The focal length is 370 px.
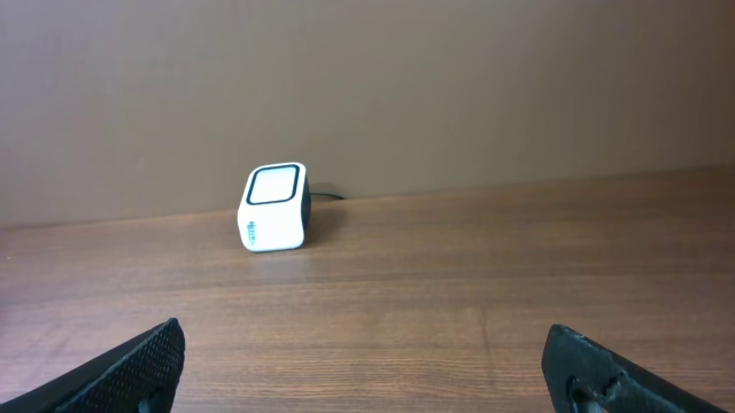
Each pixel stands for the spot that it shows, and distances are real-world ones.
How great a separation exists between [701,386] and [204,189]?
68.2 centimetres

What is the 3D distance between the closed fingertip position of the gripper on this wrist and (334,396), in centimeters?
23.6

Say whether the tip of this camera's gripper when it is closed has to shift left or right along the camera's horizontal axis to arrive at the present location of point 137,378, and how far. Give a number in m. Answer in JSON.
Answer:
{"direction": "left", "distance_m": 0.046}

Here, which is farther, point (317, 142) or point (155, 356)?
point (317, 142)

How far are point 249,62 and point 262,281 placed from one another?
0.333m

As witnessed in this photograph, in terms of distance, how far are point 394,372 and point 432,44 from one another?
43.8cm

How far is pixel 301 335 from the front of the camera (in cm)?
36.4

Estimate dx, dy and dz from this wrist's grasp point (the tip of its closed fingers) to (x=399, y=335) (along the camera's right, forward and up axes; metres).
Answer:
(0.033, 0.252, -0.087)

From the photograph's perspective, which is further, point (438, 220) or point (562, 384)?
point (438, 220)

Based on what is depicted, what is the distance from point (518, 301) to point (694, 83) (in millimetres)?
444

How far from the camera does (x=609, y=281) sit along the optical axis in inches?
14.70

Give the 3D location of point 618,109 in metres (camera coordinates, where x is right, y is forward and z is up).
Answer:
(0.378, 0.549, 0.142)

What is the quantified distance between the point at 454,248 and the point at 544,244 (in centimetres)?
10.7

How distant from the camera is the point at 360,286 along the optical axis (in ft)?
1.390

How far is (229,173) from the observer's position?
0.650m

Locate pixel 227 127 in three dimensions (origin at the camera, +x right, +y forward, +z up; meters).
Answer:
(-0.224, 0.613, 0.127)

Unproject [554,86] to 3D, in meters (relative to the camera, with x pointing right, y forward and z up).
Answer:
(0.279, 0.543, 0.174)

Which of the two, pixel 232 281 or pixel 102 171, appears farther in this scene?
pixel 102 171

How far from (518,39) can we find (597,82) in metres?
0.134

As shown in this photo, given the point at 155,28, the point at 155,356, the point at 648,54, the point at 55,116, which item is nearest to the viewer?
the point at 155,356

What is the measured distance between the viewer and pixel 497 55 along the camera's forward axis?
20.93 inches

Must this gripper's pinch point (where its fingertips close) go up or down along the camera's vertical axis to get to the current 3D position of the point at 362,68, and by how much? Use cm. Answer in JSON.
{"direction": "up", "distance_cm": 23.9}

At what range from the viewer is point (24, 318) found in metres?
0.455

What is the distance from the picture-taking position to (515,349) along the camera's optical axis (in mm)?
316

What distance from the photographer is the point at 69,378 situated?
64mm

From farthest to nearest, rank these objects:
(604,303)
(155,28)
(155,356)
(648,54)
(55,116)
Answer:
(55,116) → (155,28) → (648,54) → (604,303) → (155,356)

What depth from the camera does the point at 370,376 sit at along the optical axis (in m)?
0.310
